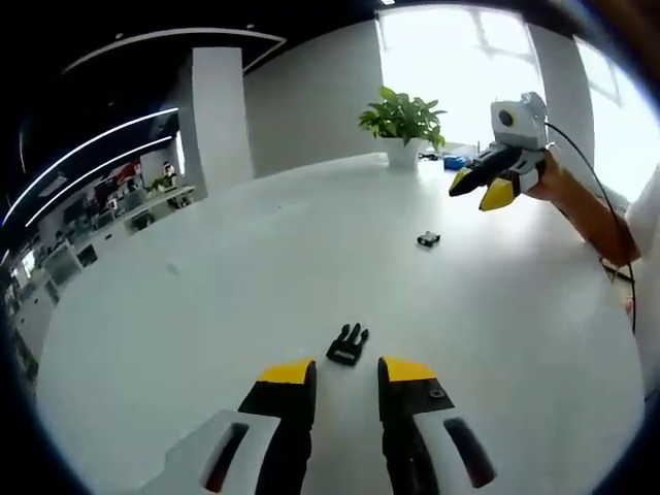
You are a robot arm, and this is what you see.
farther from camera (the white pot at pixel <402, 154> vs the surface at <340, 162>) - The surface at <340, 162>
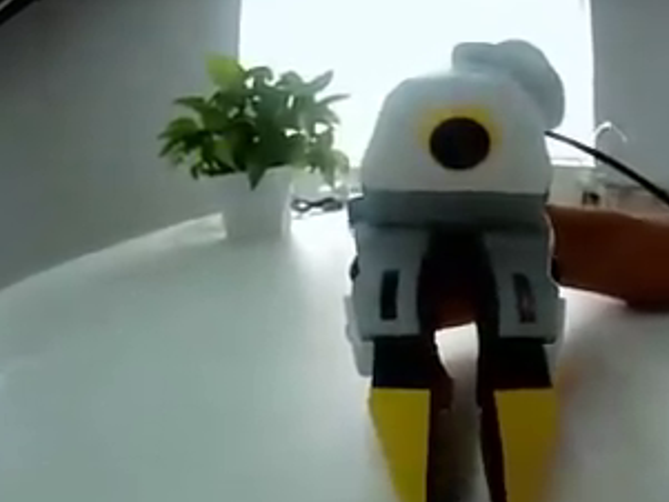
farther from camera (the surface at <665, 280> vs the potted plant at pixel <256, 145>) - The potted plant at pixel <256, 145>
